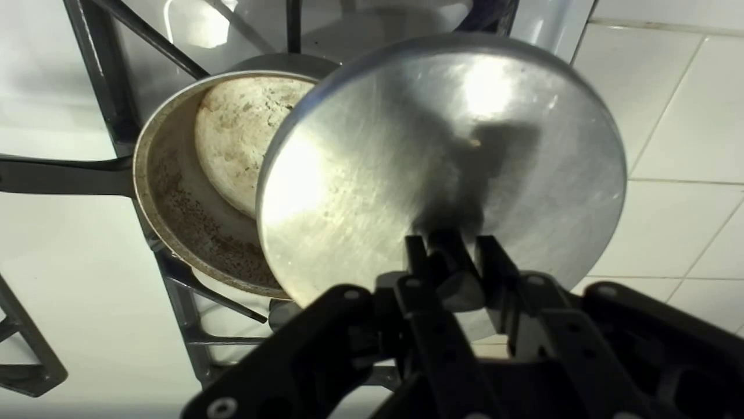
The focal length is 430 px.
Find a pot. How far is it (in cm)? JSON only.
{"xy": [186, 227], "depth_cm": 26.9}
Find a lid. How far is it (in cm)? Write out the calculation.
Position in the image: (372, 191)
Opposite edges: (260, 177), (624, 154)
Size in pixels = √((624 - 260)² + (177 - 154)²) = 365 px
Physical size ≈ 13.4 cm
Depth = focal length × physical size / size in pixels = 430 × 13.4 / 365 = 15.8 cm
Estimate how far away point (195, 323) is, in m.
0.44
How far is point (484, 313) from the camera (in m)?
0.18
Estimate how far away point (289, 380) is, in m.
0.09
